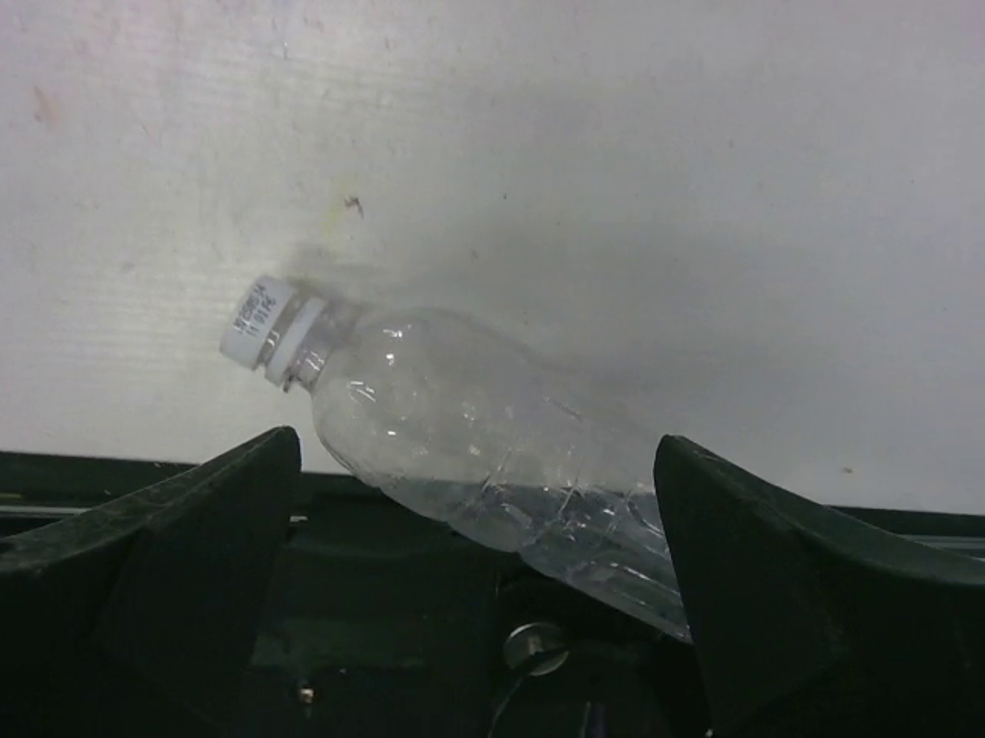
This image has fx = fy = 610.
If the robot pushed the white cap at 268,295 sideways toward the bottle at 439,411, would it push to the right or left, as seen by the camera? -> right
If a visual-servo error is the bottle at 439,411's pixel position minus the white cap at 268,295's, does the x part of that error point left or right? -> right
